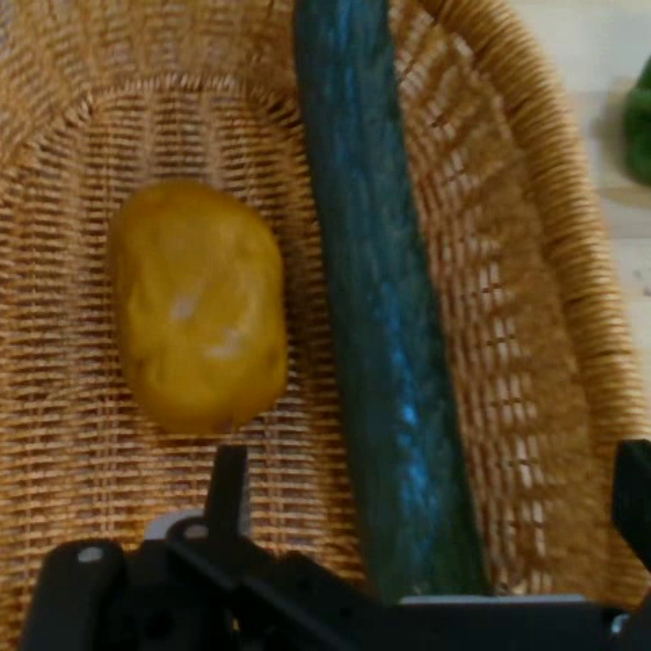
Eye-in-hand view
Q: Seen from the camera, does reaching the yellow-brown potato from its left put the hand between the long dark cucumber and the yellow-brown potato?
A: No
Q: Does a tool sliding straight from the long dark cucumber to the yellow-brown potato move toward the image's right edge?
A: No
